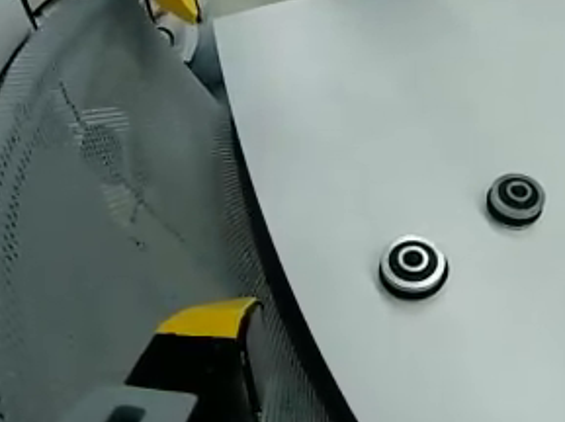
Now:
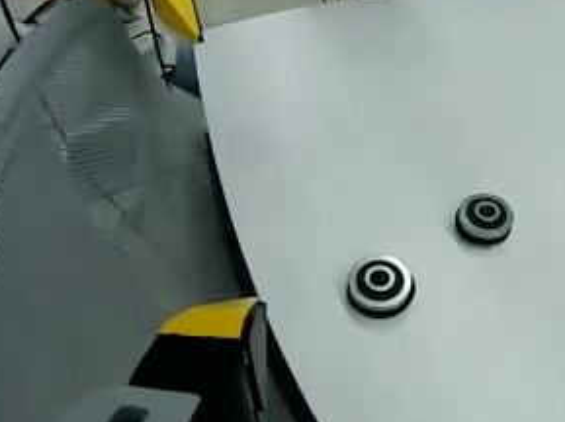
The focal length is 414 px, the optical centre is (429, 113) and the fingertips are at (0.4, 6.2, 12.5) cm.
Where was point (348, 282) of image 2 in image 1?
[381, 262]
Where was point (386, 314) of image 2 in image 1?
[418, 295]
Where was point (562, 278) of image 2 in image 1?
out of view
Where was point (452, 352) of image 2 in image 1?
[485, 335]
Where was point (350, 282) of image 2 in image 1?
[383, 262]
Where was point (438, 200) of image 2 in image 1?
[467, 181]
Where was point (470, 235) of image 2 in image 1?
[501, 215]
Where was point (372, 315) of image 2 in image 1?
[404, 297]
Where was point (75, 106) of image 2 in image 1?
[90, 91]
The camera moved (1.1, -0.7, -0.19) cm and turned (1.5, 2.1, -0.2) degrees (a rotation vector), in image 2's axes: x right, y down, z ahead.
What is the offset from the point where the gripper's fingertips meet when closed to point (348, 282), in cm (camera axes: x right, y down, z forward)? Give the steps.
Match in image 1: (381, 262)
Lens distortion: too large to triangulate
Estimated depth: about 25.0 cm
Right of the camera: about -5.3 cm
Down from the camera: about 11.0 cm
Offset = (right, down, depth) - fingertips = (-5.3, 11.0, 25.0) - (0.4, 6.2, 12.5) = (-5.7, 4.8, 12.5) cm
Between the fingers? no
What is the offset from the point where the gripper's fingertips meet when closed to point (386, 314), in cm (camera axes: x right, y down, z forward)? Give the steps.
Match in image 1: (418, 295)
Lens distortion: too large to triangulate
Estimated depth: about 24.2 cm
Right of the camera: about -2.8 cm
Down from the camera: about 12.9 cm
Offset = (right, down, depth) - fingertips = (-2.8, 12.9, 24.2) - (0.4, 6.2, 12.5) = (-3.2, 6.7, 11.7) cm
Between the fingers? no
